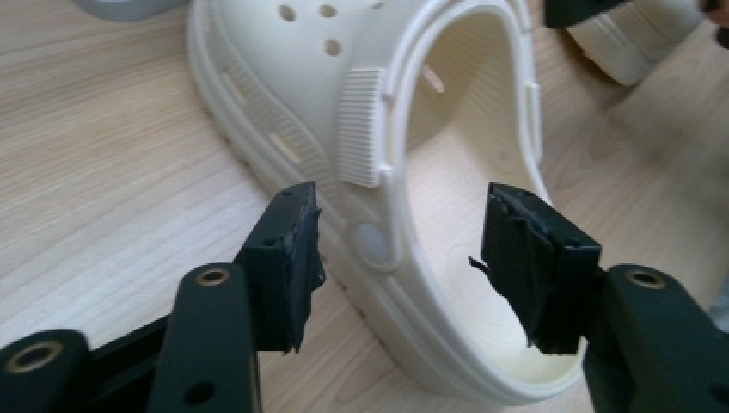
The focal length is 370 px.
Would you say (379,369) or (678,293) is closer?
(678,293)

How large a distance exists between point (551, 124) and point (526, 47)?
0.14 metres

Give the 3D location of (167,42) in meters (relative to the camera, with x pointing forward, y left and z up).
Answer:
(0.194, 0.103, 0.086)

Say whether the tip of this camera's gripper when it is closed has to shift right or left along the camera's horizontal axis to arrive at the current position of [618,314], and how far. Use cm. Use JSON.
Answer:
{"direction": "right", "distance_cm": 3.4}

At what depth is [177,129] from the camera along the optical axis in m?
0.18

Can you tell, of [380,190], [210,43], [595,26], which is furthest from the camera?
[595,26]

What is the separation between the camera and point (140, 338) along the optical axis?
2.59 inches

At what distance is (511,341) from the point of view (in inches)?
6.40

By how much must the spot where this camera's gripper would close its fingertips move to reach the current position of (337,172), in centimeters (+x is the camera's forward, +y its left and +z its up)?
(2.4, 2.0, 1.4)

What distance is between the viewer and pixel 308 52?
0.14m

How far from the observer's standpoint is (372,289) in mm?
150

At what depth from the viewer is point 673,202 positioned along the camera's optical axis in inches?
10.72

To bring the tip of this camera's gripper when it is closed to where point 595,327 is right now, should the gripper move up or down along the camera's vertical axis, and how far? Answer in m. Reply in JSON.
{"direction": "down", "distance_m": 0.022}

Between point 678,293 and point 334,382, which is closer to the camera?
point 678,293

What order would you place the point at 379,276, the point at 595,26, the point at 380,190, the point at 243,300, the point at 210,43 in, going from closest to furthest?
the point at 243,300 < the point at 380,190 < the point at 379,276 < the point at 210,43 < the point at 595,26

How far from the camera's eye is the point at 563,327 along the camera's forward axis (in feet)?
0.25

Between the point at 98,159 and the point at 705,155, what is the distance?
16.56 inches

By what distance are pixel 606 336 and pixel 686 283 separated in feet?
0.83

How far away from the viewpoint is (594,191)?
0.825ft

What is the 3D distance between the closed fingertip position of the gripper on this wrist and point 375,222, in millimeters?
17

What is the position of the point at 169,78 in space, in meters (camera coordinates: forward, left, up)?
(0.187, 0.099, 0.065)

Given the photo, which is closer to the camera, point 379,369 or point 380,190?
point 380,190

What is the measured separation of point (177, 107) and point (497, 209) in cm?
16.2

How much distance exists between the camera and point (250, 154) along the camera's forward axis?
0.559ft

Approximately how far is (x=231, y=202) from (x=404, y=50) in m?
0.11

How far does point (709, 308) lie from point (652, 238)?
0.06 metres

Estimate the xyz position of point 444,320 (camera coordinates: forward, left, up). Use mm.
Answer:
(133, -28, -41)
